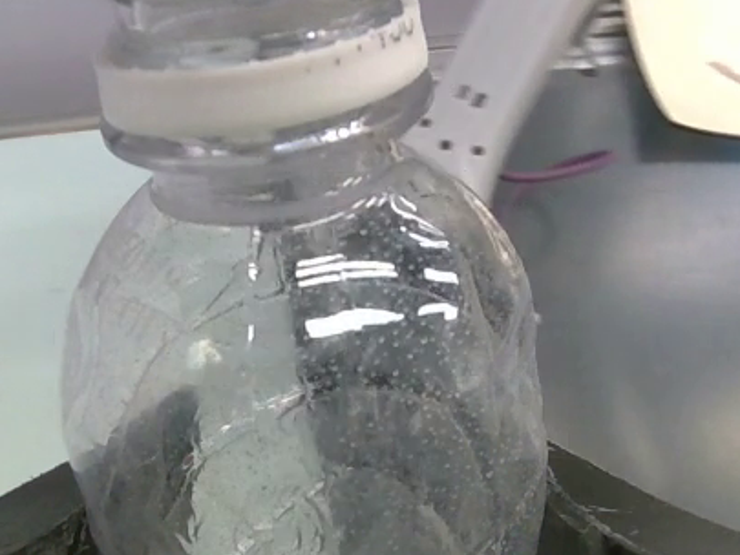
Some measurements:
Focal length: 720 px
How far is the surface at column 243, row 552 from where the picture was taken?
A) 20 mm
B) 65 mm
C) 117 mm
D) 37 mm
B)
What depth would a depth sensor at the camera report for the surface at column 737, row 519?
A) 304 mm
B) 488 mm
B)
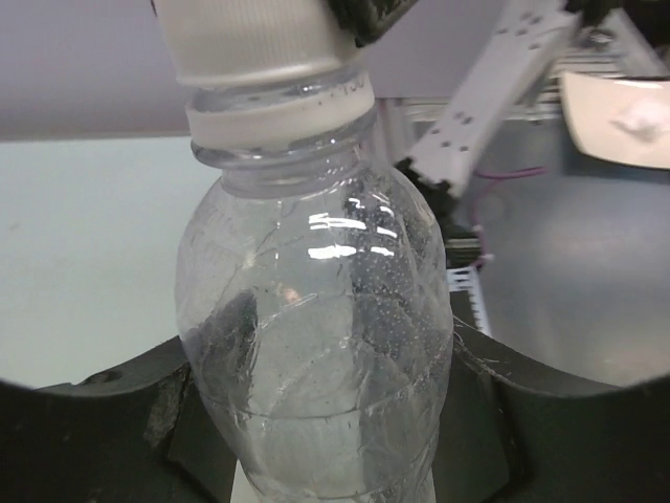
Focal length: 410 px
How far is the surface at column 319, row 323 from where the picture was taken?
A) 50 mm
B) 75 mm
B)
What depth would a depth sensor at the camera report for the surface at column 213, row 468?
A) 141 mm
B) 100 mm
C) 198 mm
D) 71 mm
B)
